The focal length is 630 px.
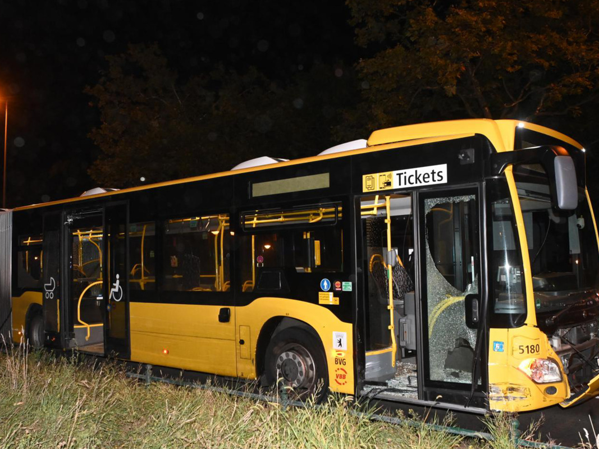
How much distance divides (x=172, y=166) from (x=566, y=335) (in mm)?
19432

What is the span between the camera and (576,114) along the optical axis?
1687 cm

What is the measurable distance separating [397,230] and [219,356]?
3015 mm

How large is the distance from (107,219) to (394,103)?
847cm

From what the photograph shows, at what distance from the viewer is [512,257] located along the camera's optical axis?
6.13 metres

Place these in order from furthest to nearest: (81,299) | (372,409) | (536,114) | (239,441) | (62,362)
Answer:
(536,114) > (81,299) > (62,362) > (372,409) > (239,441)

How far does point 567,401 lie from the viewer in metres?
6.12

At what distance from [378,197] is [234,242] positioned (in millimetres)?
2118

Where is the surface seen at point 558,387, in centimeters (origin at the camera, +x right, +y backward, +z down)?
(247, -603, 155)

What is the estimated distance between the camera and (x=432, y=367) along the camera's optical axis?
664 centimetres

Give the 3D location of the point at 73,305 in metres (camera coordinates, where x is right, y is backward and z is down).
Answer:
(-4.21, -11.80, 1.51)

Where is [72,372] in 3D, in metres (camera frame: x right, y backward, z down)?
(-2.74, -7.64, 1.79)

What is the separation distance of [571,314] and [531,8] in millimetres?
10479

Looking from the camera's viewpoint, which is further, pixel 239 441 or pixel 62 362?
pixel 62 362

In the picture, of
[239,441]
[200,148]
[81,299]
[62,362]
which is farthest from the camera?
[200,148]

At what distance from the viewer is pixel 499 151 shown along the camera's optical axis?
6329 mm

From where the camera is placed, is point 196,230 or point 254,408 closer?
point 254,408

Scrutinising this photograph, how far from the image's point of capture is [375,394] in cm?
706

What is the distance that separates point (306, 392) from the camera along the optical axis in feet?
25.5

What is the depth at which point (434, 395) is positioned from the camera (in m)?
6.57

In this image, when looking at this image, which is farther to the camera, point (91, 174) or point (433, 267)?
point (91, 174)

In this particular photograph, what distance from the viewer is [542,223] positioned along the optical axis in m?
6.73

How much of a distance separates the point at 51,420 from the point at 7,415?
558mm
